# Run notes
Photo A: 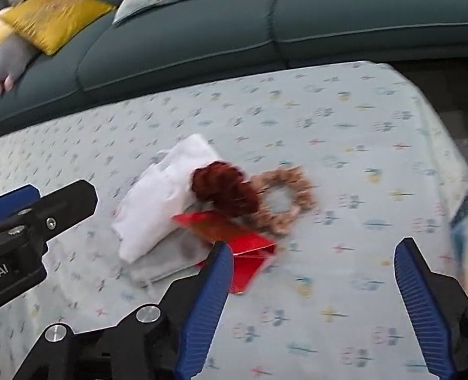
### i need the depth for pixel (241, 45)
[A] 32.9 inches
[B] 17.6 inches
A

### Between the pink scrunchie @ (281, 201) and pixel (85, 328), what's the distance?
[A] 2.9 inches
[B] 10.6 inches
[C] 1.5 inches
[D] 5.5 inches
B

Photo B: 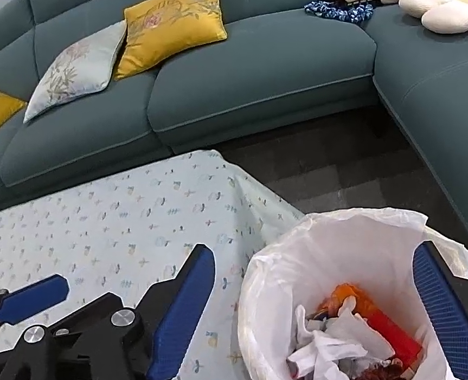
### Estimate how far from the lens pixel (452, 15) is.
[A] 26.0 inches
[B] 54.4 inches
A

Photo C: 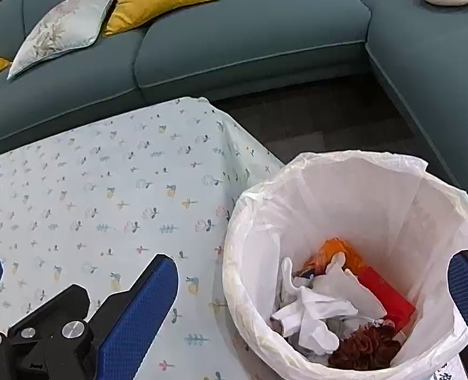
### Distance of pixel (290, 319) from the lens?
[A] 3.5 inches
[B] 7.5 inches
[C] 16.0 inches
C

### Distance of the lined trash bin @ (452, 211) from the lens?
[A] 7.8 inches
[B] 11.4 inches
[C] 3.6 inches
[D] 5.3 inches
B

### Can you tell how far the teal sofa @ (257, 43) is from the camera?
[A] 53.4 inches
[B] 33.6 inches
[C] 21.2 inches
B

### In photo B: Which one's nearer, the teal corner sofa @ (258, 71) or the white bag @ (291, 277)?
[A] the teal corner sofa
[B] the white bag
B

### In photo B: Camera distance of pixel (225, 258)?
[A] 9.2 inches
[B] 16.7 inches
B

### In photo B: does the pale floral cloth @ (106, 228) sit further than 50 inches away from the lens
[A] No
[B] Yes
A

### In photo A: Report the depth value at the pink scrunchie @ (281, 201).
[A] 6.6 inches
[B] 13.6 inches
B

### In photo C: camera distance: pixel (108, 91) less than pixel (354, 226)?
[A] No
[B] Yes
A

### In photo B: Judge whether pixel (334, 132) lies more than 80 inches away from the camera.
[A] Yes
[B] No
B

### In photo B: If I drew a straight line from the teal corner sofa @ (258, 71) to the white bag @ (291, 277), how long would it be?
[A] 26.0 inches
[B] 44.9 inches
A

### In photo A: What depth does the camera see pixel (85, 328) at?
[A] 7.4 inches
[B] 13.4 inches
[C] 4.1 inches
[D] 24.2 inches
B

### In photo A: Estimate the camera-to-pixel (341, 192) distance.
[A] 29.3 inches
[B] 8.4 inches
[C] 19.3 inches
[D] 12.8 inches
D

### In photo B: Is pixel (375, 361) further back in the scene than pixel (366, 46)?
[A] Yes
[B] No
B

